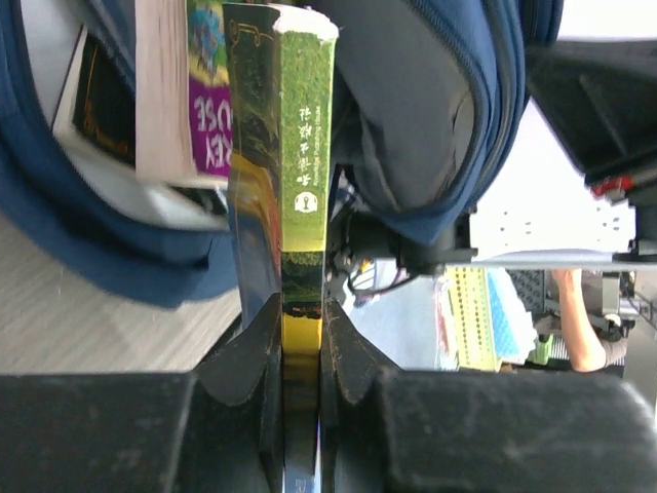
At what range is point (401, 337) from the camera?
741 millimetres

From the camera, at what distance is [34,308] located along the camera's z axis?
0.245 meters

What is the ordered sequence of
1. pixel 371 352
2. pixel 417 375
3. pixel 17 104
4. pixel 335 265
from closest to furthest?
1. pixel 417 375
2. pixel 371 352
3. pixel 17 104
4. pixel 335 265

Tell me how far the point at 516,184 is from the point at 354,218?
18.4cm

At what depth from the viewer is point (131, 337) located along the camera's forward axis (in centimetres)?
30.0

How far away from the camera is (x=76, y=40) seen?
9.39 inches

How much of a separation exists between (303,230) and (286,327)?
0.024 meters

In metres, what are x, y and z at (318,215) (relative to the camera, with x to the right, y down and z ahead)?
(-0.002, -0.006, 0.092)

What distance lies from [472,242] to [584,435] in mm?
472

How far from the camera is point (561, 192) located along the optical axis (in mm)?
498

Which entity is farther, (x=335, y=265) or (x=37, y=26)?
(x=335, y=265)

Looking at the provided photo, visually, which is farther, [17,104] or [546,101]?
[546,101]

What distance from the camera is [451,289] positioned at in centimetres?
90.0

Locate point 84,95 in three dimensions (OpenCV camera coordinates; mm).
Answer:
(-134, -83, 237)

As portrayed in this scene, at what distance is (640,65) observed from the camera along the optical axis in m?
0.219

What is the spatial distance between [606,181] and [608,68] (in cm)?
5.9

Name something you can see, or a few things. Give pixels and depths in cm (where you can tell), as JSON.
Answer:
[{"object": "green-spined book", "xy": [304, 154], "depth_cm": 8.4}, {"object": "purple-covered book", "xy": [213, 103]}]

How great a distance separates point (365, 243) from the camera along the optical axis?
1.752 ft
